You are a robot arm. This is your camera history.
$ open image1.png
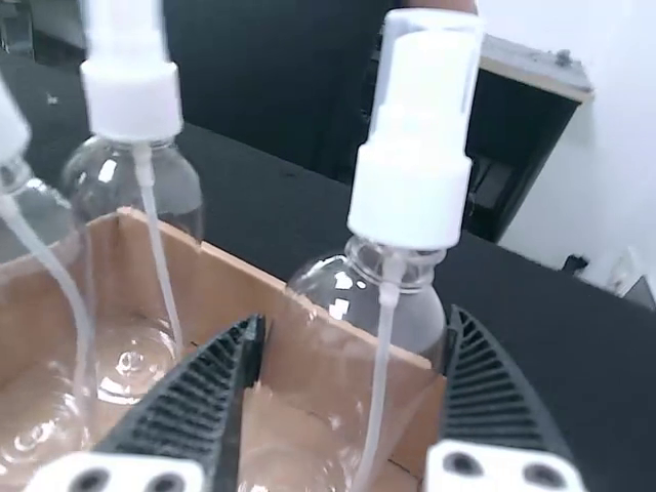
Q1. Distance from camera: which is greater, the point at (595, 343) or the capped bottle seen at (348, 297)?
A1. point at (595, 343)

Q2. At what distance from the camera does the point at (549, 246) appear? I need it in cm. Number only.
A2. 141.3

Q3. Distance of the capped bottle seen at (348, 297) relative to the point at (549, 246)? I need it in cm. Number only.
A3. 147.7

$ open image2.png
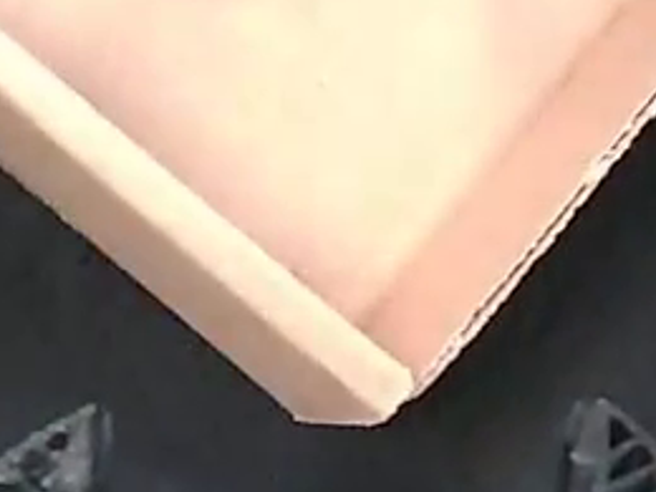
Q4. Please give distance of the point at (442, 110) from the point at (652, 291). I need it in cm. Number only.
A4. 5.2

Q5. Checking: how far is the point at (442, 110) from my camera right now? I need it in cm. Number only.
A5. 20.9

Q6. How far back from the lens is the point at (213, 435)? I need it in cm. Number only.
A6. 19.3

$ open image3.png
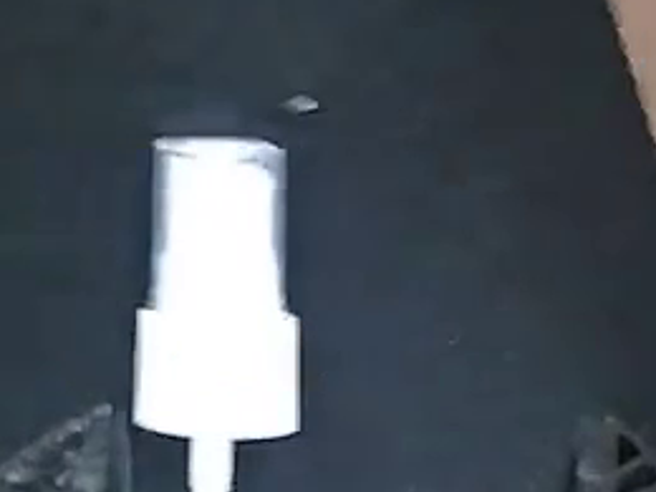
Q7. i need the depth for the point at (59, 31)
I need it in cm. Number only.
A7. 16.6

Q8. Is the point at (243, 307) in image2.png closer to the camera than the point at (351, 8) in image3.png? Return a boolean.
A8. true

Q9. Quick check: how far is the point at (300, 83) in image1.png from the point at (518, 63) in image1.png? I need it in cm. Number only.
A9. 85.5

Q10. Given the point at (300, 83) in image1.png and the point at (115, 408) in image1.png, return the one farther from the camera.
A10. point at (300, 83) in image1.png

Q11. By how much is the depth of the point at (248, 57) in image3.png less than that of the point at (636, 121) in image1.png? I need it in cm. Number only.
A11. 102.5

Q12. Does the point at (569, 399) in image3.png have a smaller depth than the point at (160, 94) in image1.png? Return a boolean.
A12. false

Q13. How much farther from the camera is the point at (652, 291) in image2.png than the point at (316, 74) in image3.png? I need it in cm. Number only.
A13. 4.3

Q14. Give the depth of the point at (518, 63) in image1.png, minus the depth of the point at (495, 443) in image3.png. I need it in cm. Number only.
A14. 102.5

